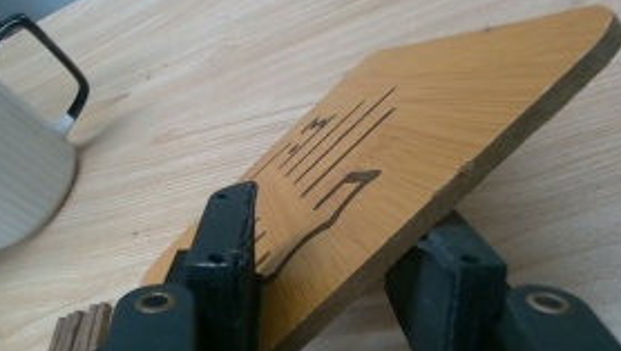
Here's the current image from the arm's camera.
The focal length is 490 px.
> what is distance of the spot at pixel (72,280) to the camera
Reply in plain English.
23.5 centimeters from the camera.
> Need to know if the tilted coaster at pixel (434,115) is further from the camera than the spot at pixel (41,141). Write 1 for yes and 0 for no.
0
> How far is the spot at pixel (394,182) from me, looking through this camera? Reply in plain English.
9.1 centimeters from the camera.
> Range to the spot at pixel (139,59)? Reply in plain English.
The camera is 33.7 centimeters from the spot at pixel (139,59).
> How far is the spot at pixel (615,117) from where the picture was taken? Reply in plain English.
The camera is 16.4 centimeters from the spot at pixel (615,117).
